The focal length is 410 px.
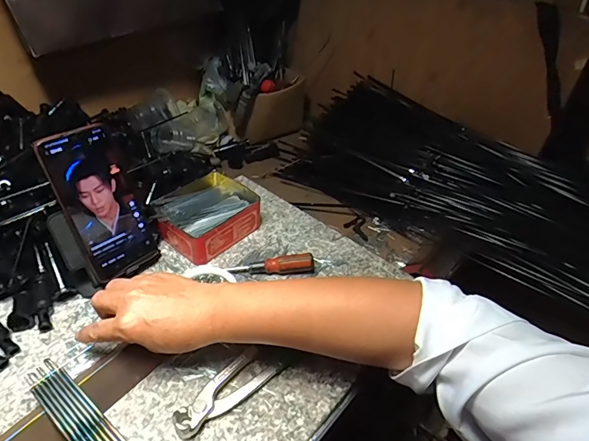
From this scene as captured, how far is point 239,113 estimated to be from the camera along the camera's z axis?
74.5 cm

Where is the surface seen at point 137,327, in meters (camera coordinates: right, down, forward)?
(-0.136, 0.093, 0.354)

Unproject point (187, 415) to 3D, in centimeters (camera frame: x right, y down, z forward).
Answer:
(-9.7, 17.6, 36.8)

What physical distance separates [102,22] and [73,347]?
1.407ft

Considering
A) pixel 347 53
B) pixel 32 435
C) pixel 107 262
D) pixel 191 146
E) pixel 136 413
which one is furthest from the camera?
pixel 347 53

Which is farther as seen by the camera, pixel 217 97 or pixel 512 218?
pixel 217 97

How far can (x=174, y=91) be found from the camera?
862 millimetres

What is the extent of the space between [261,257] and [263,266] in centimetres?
3.5

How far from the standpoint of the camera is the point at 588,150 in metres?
0.73

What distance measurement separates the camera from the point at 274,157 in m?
0.77

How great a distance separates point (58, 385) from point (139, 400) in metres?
0.07

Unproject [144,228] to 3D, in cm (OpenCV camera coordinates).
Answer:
(-18.2, 1.0, 49.5)

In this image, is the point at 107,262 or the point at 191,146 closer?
the point at 107,262

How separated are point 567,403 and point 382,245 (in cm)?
38.0

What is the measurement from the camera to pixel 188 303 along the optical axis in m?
0.37

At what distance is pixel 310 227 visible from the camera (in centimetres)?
59.9

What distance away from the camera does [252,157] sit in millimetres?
773

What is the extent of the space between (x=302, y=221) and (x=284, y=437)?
12.14 inches

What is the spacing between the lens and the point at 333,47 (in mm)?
795

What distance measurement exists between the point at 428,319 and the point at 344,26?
0.65m

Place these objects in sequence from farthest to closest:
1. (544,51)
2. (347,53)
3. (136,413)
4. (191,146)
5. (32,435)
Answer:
(347,53) > (191,146) > (544,51) > (136,413) > (32,435)

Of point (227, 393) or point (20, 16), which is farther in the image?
point (20, 16)

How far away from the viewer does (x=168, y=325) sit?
0.36m
